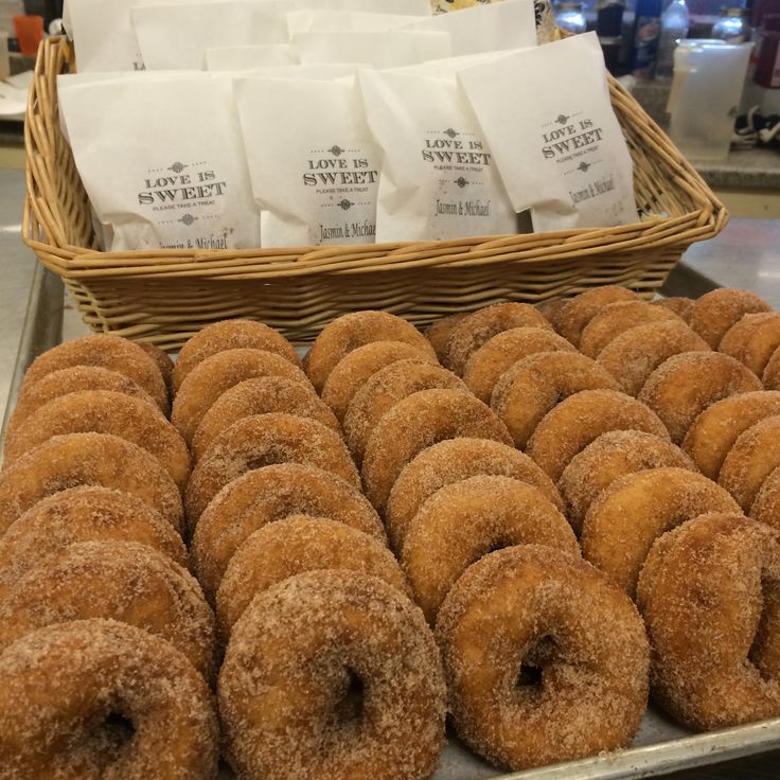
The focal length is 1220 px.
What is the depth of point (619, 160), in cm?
77.9
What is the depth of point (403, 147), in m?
0.73
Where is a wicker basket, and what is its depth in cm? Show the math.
Position in the image: (346, 271)
Edges: (38, 250), (722, 224)
Apparent size = √((722 − 38)² + (250 − 224)²) = 684 px
True size ≈ 39.5 cm
Distance = focal length × true size ÷ apparent size = 1220 × 39.5 ÷ 684 = 70.5 cm
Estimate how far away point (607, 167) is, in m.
0.77
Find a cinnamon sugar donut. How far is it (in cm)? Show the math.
Position in the image: (542, 659)
Edges: (486, 555), (592, 755)
Apparent size = √((592 − 486)² + (755 − 555)²) = 226 px
True size ≈ 8.6 cm
Distance = focal length × true size ÷ apparent size = 1220 × 8.6 ÷ 226 = 46.4 cm
